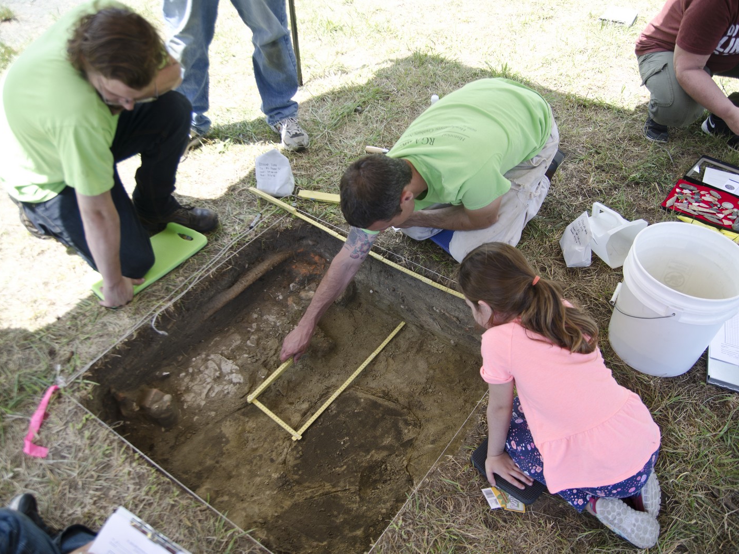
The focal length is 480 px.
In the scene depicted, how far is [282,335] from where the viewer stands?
8.66 feet

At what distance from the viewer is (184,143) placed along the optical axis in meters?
2.51

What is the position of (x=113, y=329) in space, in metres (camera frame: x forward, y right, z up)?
(2.29, -1.21, -0.25)

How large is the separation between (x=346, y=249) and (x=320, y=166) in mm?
1125

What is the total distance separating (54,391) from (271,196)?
4.87 feet

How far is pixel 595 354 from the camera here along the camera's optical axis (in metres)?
1.51

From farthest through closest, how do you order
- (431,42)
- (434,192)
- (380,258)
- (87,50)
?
(431,42) → (380,258) → (434,192) → (87,50)

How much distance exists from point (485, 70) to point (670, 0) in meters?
1.33

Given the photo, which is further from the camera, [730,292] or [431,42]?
[431,42]

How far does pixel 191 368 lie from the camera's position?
2.46 meters

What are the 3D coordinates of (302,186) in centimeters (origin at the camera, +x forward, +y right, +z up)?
(300, -42, 56)

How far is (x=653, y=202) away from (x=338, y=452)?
233 cm

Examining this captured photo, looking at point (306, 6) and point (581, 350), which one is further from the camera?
point (306, 6)

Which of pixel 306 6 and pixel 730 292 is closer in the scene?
pixel 730 292

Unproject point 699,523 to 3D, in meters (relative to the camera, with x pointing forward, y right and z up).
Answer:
(1.70, 1.19, -0.89)

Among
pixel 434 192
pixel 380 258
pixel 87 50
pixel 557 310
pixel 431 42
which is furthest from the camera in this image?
pixel 431 42

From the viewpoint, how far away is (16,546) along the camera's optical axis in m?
1.45

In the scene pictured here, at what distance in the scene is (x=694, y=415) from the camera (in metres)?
1.99

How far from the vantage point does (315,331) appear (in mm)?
2647

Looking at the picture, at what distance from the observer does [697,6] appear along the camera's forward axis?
103 inches

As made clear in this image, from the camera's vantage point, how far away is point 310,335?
7.55 ft

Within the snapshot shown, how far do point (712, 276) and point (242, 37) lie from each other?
4246 mm

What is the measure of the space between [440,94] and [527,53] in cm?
108
